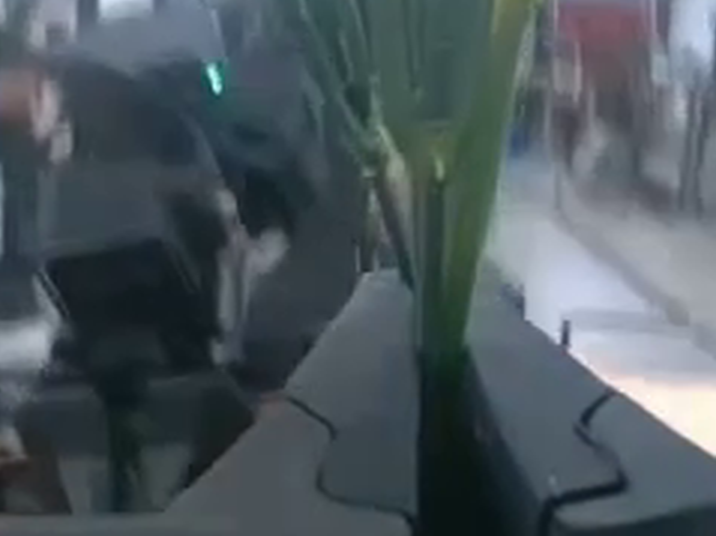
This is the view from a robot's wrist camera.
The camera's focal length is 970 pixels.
> Report the point-to-point distance between the spot at (627, 432) and the spot at (486, 453). [mm]
They're about 11 mm apart.
> Report the point-to-point distance between the spot at (585, 453) and the spot at (55, 196). [mm]
They're about 285 mm apart.
> Report the point-to-point distance between the spot at (369, 495) and the spot at (624, 160). [mm]
They're about 4724 mm apart.
> Report the depth value at the spot at (624, 160). [mm]
Maybe 4586 mm.
